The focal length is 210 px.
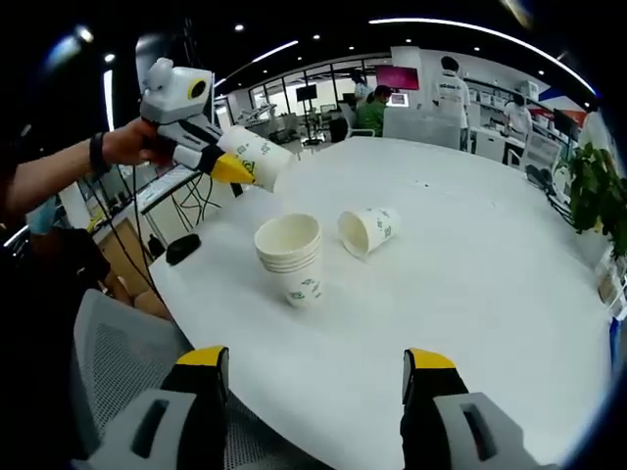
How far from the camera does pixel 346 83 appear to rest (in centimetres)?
338.9

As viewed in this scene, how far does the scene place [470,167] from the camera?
1.886 feet

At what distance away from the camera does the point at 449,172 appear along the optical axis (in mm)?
546

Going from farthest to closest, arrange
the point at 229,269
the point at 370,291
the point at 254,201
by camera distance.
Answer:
the point at 254,201
the point at 229,269
the point at 370,291

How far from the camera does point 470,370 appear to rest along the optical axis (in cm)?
15.4

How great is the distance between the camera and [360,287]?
27.9 cm

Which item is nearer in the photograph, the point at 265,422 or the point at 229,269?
the point at 265,422

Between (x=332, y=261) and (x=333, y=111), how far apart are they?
4091mm

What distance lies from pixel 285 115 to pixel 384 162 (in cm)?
436.3

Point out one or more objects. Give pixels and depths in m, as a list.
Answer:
- lone cup [368, 228]: 0.292 m
- white worktop [470, 293]: 0.229 m

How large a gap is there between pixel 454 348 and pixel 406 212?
29.2 cm

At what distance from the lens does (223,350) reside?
0.093 meters

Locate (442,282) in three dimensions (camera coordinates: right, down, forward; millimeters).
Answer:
(187, 48, 256)

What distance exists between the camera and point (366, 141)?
96.6 centimetres

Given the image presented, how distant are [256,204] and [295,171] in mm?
243

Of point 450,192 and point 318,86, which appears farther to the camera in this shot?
point 318,86

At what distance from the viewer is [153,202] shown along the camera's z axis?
37.7 centimetres

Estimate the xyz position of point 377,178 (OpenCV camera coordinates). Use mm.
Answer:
(183, -205, 548)
